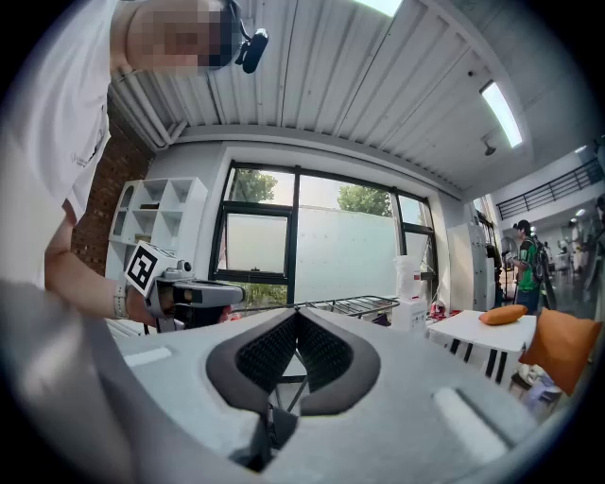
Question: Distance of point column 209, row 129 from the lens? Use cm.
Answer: It's roughly 142.4 cm from the lens.

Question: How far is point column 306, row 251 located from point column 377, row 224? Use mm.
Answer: About 1141 mm, straight-line.

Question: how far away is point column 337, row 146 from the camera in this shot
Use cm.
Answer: 159.4 cm.

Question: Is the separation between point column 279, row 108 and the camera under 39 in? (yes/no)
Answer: No.

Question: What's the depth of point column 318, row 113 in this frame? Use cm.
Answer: 135.8 cm.

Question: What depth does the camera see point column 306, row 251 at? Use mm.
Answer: It's 1751 mm away.

